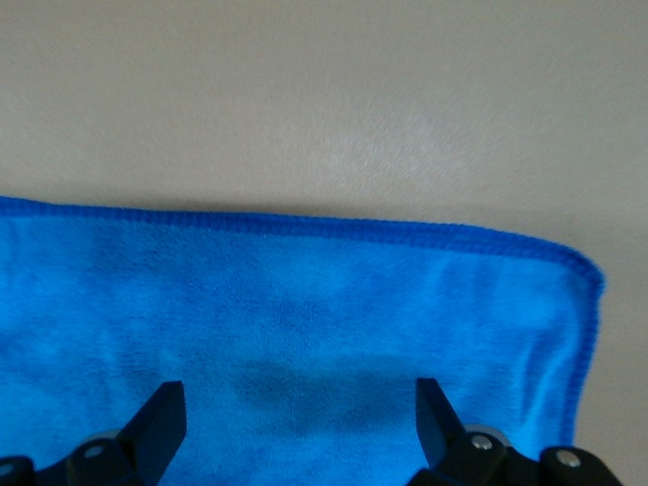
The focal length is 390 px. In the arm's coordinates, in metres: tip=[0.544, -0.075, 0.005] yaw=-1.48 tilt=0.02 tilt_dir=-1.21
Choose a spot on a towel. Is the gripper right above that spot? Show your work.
Towel: pixel (298, 326)
Spot straight below the gripper: (300, 385)
Error right in the picture ≈ -0.001 m
Error up in the picture ≈ 0.026 m
Picture right, in the arm's axes = (cos(yaw), sin(yaw)) = (cos(-1.48), sin(-1.48)) = (0.091, -0.996)
Picture up, in the arm's axes = (-sin(yaw), cos(yaw)) = (0.996, 0.091)
Move = error right × picture right + error up × picture up = -0.001 × (0.091, -0.996) + 0.026 × (0.996, 0.091) = (0.026, 0.003) m
Goal = tip + move = (0.544, -0.075) + (0.026, 0.003) = (0.570, -0.072) m
Distance to move = √(0.026² + 0.003²) = 0.026 m
Lined up (within 0.02 m)? 0.026 ≥ 0.02, so no
